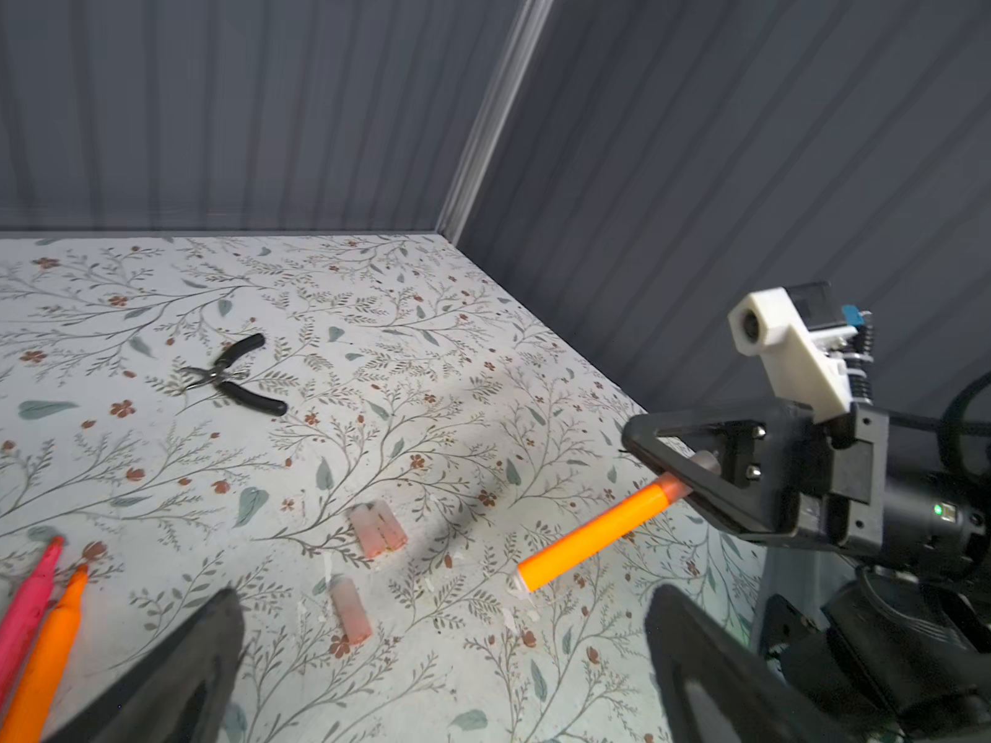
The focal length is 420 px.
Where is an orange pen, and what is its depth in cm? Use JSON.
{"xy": [596, 539], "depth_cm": 23.4}
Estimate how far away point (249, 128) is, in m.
0.53
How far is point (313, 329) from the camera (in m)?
0.49
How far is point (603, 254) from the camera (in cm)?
70.8
